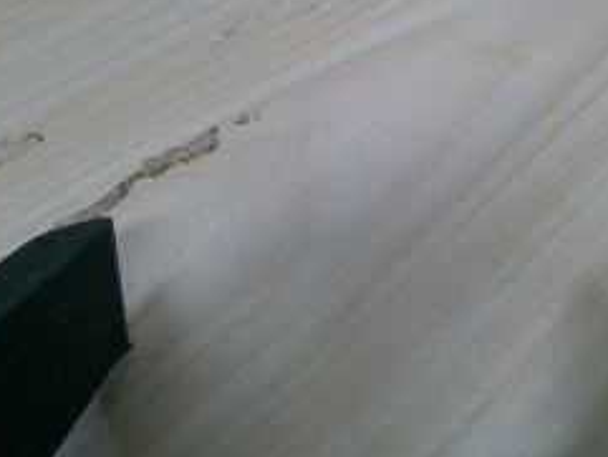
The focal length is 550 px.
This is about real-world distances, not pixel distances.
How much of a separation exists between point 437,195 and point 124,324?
0.208 feet

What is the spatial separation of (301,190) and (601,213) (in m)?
0.060

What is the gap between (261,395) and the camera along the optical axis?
0.314 feet

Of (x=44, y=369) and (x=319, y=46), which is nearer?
(x=44, y=369)

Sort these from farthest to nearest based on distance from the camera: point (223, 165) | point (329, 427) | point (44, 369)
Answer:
point (223, 165) > point (329, 427) > point (44, 369)

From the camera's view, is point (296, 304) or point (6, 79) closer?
point (296, 304)

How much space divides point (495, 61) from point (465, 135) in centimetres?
2.2

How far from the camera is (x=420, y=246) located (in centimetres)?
10.5

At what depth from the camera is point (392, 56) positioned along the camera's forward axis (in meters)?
0.124

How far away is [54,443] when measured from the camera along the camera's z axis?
2.79 inches

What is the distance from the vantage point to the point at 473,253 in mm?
103

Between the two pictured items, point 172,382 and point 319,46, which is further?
point 319,46

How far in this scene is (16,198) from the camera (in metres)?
0.115

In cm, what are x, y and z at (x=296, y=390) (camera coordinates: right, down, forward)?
(-0.1, 2.8, 9.6)

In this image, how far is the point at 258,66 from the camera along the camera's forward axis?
0.125 meters

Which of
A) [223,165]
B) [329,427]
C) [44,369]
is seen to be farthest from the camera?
[223,165]

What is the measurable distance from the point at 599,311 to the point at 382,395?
0.043 m

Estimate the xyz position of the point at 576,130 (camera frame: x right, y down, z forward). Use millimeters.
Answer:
(59, -21, 113)

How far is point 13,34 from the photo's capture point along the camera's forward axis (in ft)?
0.437

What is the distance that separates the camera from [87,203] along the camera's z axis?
0.113 m

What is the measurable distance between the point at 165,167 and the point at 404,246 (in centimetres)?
5.2

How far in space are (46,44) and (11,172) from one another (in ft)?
0.114

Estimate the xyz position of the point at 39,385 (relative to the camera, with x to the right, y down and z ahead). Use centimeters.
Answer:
(-3.1, 1.8, 6.8)
